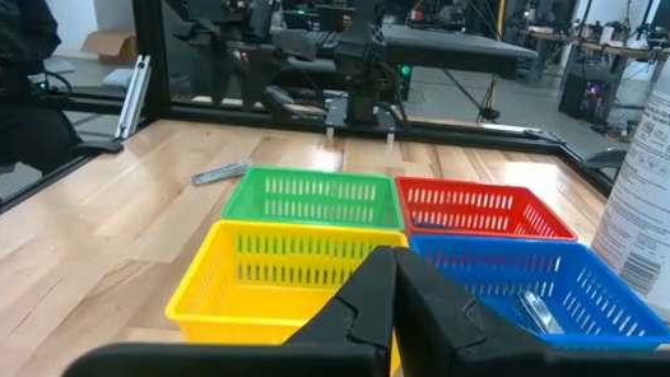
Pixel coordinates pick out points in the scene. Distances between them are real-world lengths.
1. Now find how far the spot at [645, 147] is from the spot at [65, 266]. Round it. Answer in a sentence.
The Euclidean distance from the spot at [65, 266] to the spot at [645, 147] measures 50 cm.
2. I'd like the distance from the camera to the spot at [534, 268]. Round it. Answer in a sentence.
From the look of it, the spot at [534, 268] is 34 cm from the camera.
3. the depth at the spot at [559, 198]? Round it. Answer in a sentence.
The distance between the lens and the spot at [559, 198] is 56 cm.
